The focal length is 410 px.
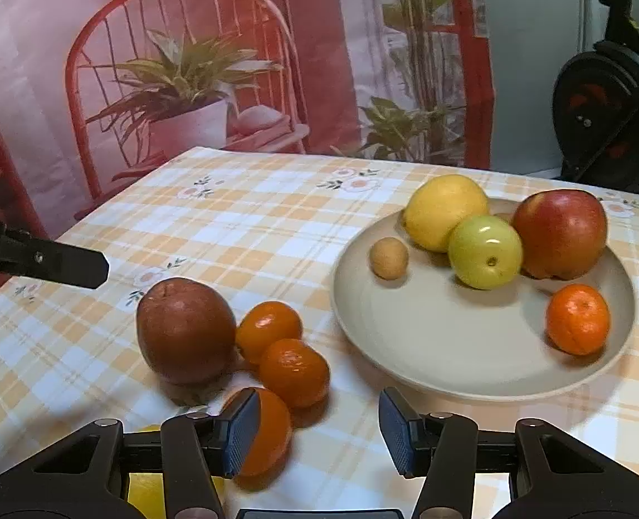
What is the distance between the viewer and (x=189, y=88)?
64.7 centimetres

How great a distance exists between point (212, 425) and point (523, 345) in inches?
7.24

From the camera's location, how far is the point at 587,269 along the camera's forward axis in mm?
225

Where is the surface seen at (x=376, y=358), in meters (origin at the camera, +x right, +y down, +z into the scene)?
(0.028, 0.048, 0.199)

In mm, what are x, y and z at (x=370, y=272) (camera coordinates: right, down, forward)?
(35, 9, 287)

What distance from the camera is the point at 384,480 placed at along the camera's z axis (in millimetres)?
170

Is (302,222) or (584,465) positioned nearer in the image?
(584,465)

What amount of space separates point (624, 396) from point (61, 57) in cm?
78.6

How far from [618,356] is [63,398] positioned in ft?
1.132

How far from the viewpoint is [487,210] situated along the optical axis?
0.268 metres

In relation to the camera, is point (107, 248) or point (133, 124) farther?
point (133, 124)

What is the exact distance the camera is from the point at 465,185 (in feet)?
0.900

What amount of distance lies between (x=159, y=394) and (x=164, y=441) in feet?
0.570

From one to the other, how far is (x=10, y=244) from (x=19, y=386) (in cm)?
21.0

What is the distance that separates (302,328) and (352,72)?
65.6 centimetres

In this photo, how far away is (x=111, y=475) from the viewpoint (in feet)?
0.205

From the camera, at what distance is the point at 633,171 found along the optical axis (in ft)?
3.123

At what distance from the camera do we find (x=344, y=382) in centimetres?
22.3

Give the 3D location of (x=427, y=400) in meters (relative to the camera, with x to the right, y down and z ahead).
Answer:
(0.057, 0.073, 0.203)

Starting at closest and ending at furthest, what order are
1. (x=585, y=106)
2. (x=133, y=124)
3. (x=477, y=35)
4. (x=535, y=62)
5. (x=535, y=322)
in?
1. (x=535, y=322)
2. (x=133, y=124)
3. (x=477, y=35)
4. (x=585, y=106)
5. (x=535, y=62)

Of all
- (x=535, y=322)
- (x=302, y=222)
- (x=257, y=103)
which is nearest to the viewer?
(x=535, y=322)

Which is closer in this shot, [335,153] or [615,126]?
[335,153]

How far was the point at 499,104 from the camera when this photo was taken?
1251 mm
